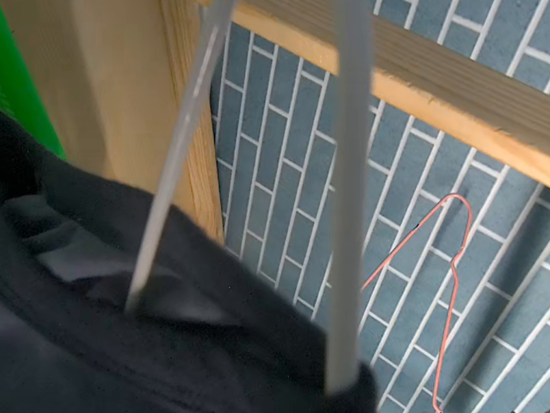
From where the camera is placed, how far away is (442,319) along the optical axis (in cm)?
61.8

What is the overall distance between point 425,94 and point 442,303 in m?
0.45

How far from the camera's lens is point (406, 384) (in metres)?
0.71

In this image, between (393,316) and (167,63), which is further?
(393,316)

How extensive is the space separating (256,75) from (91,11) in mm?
229

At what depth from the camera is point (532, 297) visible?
1.723 ft

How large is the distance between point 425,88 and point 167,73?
437 mm

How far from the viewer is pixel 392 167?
580 mm

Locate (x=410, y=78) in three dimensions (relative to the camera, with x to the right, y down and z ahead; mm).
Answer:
(73, -62, 237)

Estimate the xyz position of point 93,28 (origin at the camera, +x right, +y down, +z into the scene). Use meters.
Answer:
(-0.180, -0.168, 0.498)

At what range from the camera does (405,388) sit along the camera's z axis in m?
0.71

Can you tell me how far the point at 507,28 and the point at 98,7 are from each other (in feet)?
1.35

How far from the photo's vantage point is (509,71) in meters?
0.46

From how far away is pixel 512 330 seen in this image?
558 mm

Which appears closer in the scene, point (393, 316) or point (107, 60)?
point (107, 60)

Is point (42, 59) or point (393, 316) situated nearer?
point (42, 59)

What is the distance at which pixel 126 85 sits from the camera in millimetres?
564

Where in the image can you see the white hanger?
(352,209)
